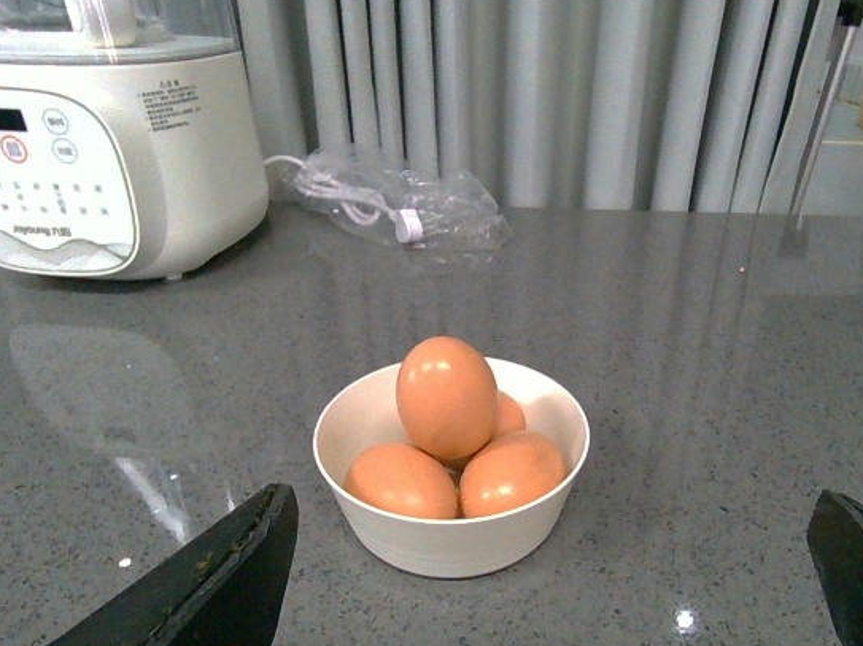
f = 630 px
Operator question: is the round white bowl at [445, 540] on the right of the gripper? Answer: No
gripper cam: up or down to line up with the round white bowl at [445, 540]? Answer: Down
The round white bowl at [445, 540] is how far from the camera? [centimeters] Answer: 23.7 cm
